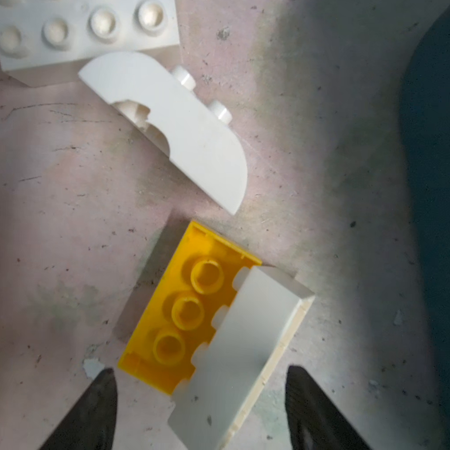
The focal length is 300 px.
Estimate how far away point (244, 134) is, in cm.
12.5
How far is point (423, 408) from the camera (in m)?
0.136
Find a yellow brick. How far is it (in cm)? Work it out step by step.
Pixel: (195, 286)
Edge pixels: (144, 381), (227, 240)
Size in pixels = √((227 - 144)² + (381 - 240)²) = 164 px
Actual size ≈ 6.3 cm
Depth = focal length × actual size / size in pixels = 300 × 6.3 / 164 = 11.5 cm
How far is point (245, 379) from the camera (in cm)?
10.5
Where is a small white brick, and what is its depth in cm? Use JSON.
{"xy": [74, 9], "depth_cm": 10.3}
